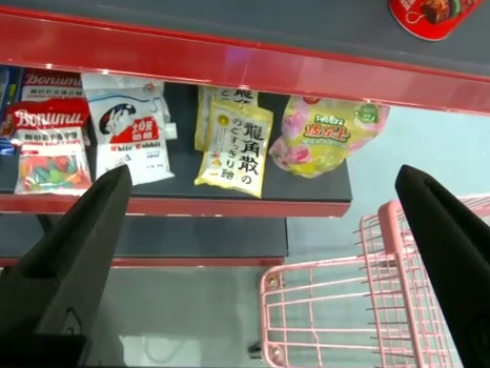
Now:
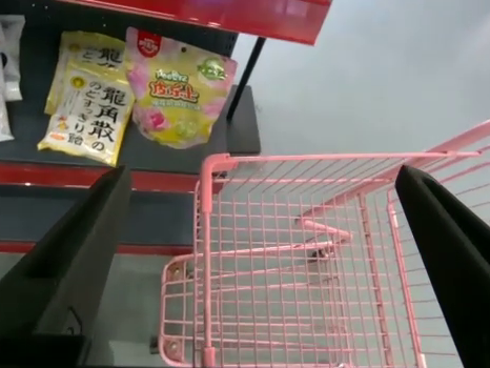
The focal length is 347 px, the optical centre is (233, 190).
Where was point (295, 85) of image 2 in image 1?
hidden
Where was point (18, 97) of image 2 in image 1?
[174, 136]
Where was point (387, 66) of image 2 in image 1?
hidden
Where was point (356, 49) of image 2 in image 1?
hidden
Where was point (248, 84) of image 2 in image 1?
hidden
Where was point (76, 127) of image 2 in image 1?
[227, 163]
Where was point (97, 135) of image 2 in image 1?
[245, 169]
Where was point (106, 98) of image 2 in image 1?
[247, 133]
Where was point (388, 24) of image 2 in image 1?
hidden
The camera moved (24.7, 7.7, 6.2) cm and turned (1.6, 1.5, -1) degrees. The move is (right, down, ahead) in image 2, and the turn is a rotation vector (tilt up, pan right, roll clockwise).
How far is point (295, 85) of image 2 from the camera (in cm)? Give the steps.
Match in image 1: hidden, so can't triangulate
Depth ≈ 145.9 cm
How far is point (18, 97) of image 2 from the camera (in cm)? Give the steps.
Match in image 1: (174, 136)
Lens distortion: small
Without the rotation = (174, 136) rotated by (-1.6, -1.5, 1) degrees = (166, 145)
Disparity in x = 166 - 18 = 148 px
Pixels from centre = 166 - 233 = -67 px
Depth = (focal length * move right - pixels from centre * move ahead) / disparity = (347 * 24.7 - (-67) * 6.2) / 148 = (8570.9 - (-415.4)) / 148 = 8986.3 / 148 = 60.7 cm
